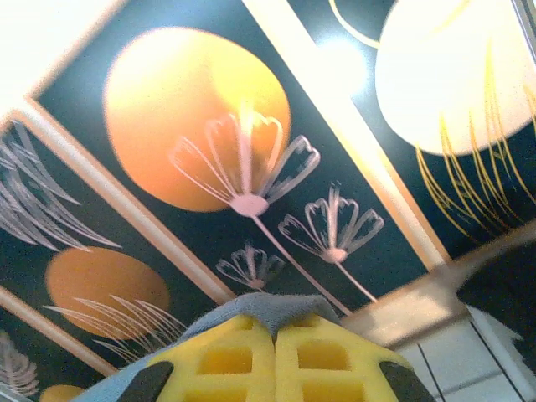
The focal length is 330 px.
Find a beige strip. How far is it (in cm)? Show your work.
Position in the image: (274, 16)
Edges: (336, 136), (362, 118)
Size in the image = sqrt((362 - 336)^2 + (136 - 118)^2) = 32 px
Real size ≈ 4.2 cm
Distance = focal length * real size / size in the image = 330 * 4.2 / 32 = 43.3 cm
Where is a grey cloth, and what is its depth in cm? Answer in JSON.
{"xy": [276, 311], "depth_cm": 8.2}
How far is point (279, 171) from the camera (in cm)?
49.8
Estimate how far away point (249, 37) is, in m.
0.415
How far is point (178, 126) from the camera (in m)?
0.471
